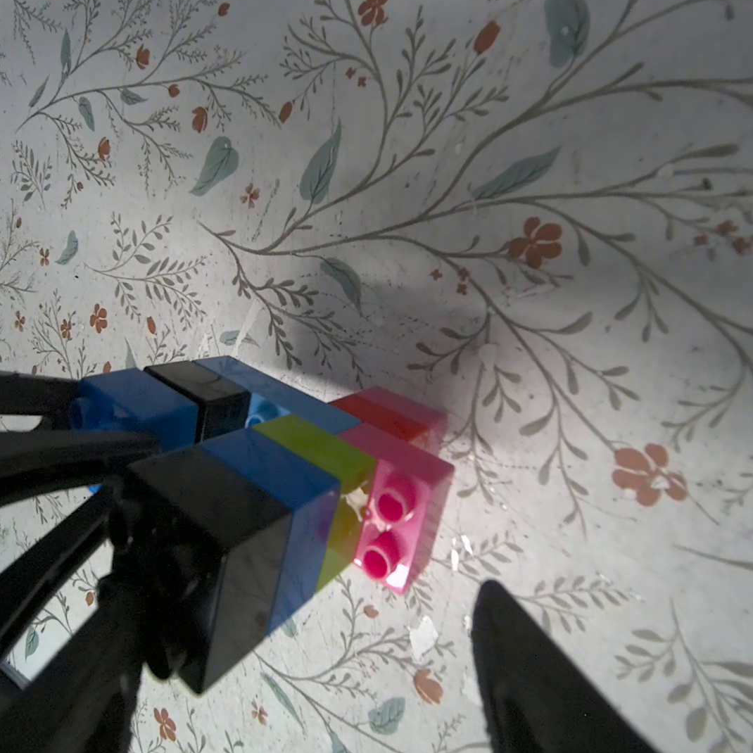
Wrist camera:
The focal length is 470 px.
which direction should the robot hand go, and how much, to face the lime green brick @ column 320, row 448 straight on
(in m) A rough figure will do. 0.00 to the left; 0.01 up
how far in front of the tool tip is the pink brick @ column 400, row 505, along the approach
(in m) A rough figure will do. 0.03
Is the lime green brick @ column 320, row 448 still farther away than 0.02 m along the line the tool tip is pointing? Yes.
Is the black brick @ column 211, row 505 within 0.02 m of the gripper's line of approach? No.
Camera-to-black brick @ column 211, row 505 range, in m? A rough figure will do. 0.09
